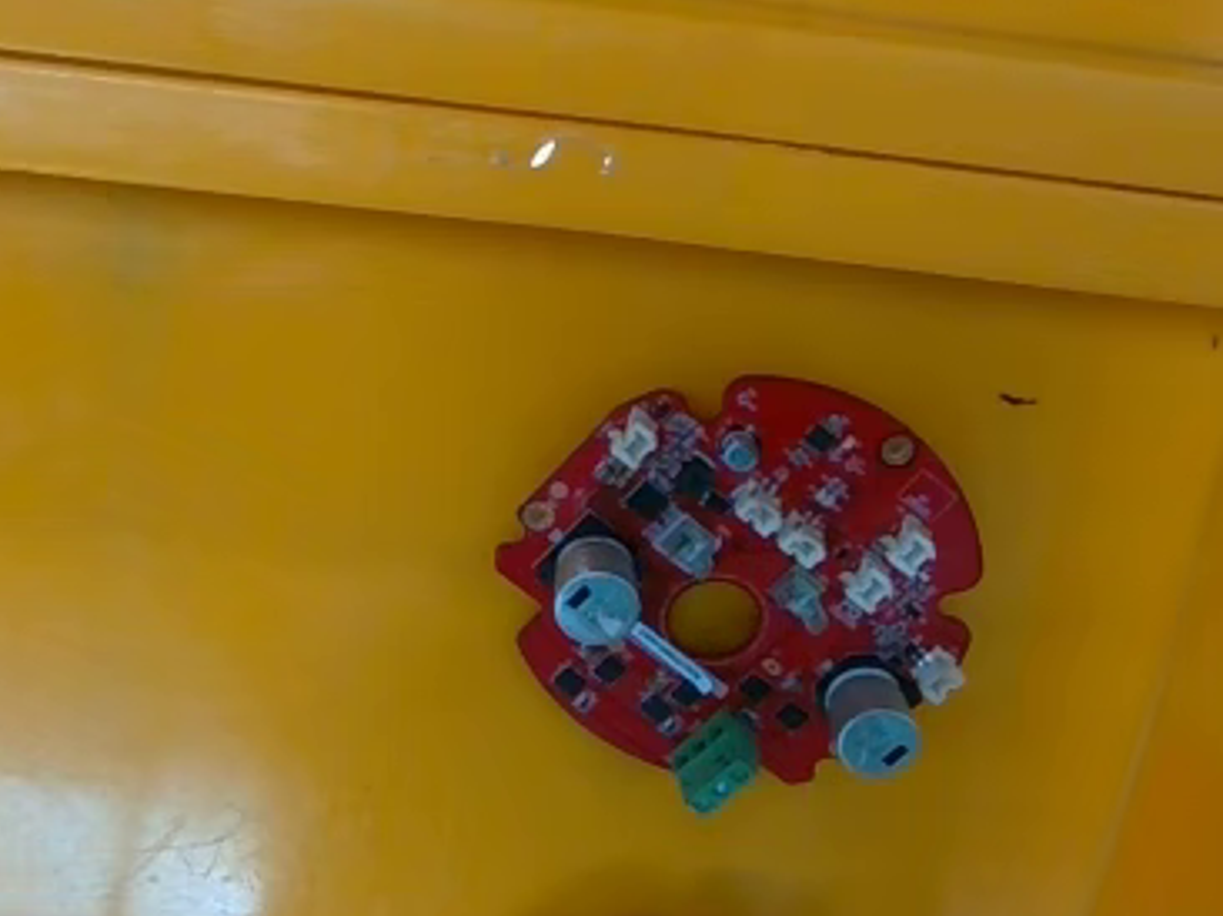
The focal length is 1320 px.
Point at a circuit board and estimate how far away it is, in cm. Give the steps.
Position in the image: (833, 533)
Endpoints: (551, 695), (933, 456)
Span in pixels = sqrt((933 - 551)**2 + (695 - 456)**2) = 451 px
Actual span ~ 9.1 cm
Distance = focal length * actual span / span in pixels = 1320 * 9.1 / 451 = 26.6 cm
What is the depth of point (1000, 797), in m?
0.29
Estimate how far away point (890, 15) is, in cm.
24.1
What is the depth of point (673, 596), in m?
0.27
